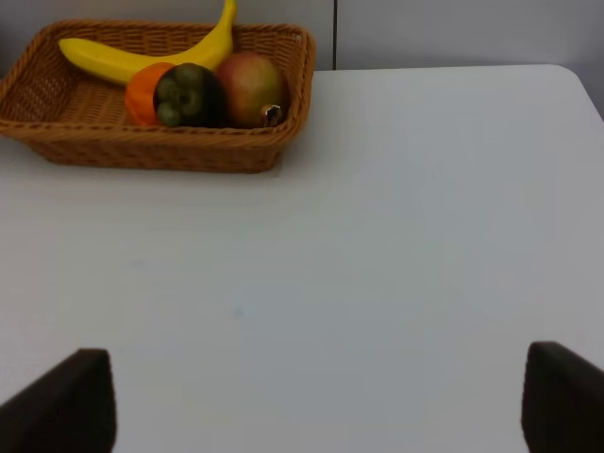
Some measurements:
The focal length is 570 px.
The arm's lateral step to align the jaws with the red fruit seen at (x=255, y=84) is 4.3 cm left.
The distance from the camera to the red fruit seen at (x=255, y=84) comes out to 51.6 cm.
